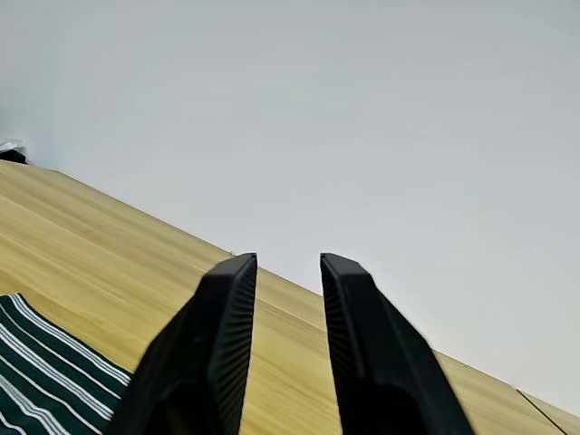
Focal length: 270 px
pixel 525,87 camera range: 50.8 cm
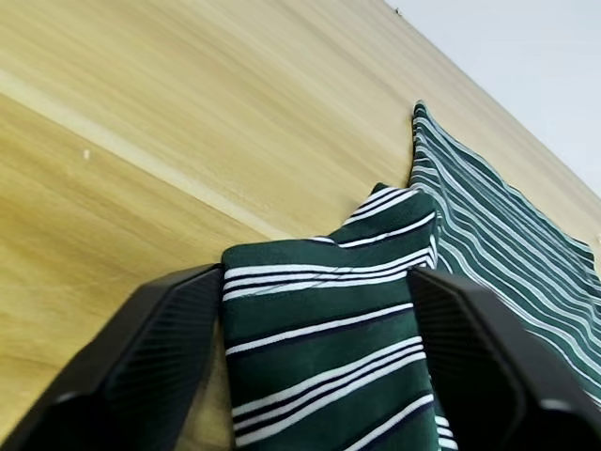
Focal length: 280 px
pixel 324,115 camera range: 20.2 cm
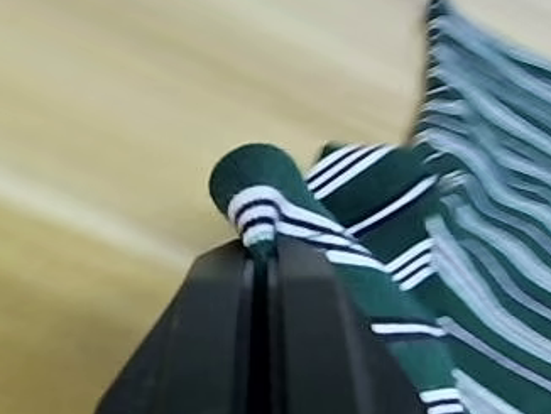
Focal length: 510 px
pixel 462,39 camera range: 31.2 cm
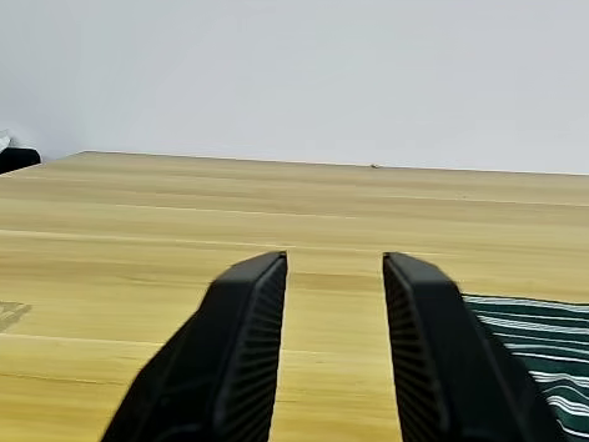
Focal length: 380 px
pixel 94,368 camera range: 26.8 cm
